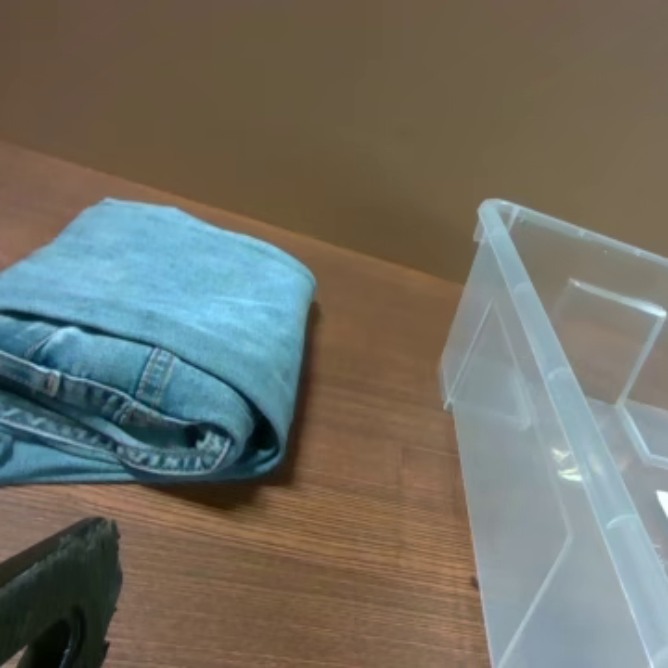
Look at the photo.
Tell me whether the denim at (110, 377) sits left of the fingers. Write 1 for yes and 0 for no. 1
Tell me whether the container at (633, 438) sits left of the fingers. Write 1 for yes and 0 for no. 0
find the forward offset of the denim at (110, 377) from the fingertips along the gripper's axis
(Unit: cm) 17.3 centimeters
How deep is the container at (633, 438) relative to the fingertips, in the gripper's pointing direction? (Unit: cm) 33.4 centimeters
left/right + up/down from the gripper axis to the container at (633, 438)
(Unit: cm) right by 17.7 centimeters, down by 22.0 centimeters
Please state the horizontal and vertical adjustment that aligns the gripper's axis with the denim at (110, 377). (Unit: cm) left by 14.4 centimeters, down by 7.0 centimeters
